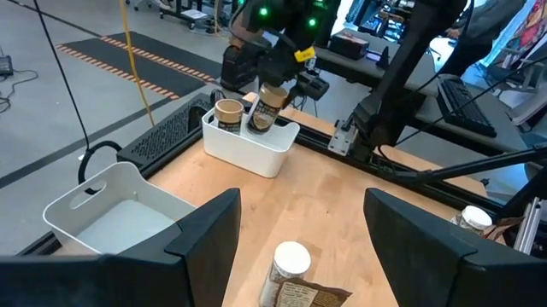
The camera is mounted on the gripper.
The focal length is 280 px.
how much further forward from the gripper tips to the brown packet seen at (x=301, y=293)
In cm, please. Reply in plain English.
14.7 cm or so.
camera image wise should i go up or down to be aiming at the brown packet seen at (x=301, y=293)
Reply in plain English.
I'd say down.
